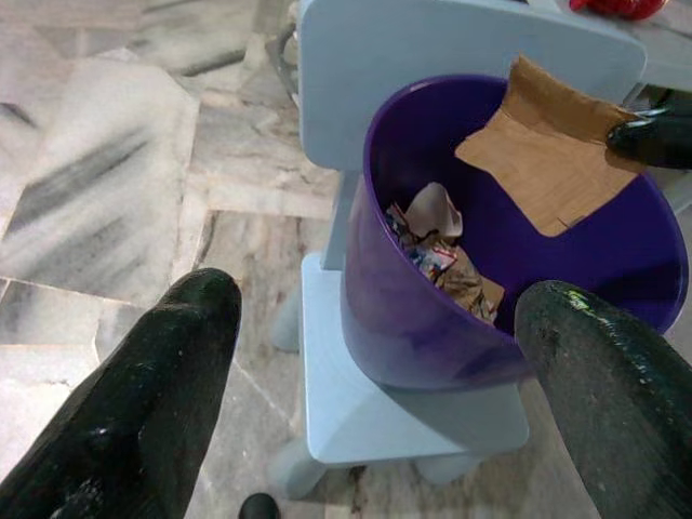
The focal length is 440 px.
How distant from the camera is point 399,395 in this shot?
1.901 ft

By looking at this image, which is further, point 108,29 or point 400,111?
point 108,29

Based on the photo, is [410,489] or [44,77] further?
[44,77]

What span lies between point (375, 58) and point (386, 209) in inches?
6.66

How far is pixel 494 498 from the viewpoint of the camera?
816 millimetres

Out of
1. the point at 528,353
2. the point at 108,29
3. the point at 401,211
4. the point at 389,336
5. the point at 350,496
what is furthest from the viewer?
the point at 108,29

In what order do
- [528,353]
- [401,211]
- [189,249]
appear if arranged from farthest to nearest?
[189,249] → [401,211] → [528,353]

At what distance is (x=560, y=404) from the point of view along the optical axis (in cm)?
8.7

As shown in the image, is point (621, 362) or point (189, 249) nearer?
point (621, 362)

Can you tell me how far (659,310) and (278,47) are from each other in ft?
3.94

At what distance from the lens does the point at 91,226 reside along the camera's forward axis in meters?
0.92

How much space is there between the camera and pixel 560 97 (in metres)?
0.30

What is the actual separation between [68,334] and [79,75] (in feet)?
2.40

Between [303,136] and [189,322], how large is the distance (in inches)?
17.03

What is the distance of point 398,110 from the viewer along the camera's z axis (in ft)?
1.29

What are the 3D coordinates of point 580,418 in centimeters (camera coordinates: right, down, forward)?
(4.2, 3.0, 8.0)

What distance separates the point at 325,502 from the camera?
29.52 inches

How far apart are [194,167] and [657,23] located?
42.49 inches

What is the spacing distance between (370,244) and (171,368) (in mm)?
279

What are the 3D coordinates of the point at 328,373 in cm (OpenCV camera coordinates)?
(-2.6, 15.4, 57.6)

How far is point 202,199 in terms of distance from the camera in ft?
3.34

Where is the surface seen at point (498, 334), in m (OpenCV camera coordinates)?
(0.095, 0.049, 0.275)

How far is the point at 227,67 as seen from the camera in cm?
127.8
